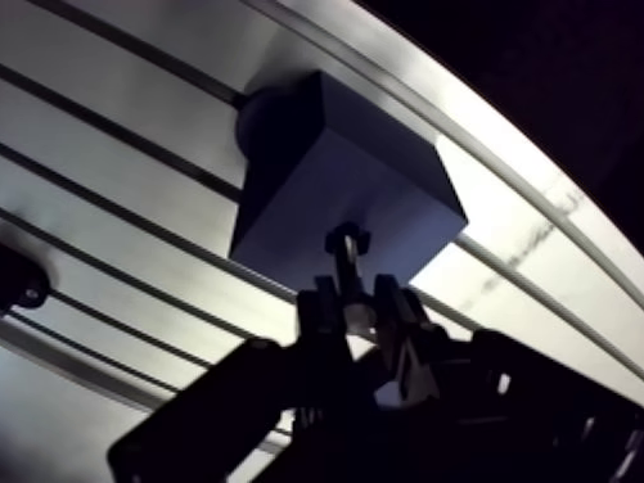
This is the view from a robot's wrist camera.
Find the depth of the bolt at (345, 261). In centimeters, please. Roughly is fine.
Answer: 19 centimeters
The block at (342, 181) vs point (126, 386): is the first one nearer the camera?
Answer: yes
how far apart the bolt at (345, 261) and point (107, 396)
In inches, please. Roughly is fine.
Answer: 12 inches
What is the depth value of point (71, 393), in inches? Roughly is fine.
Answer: 15 inches
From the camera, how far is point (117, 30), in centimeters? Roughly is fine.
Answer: 21 centimeters
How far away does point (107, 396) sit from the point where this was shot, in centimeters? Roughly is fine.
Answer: 38 centimeters
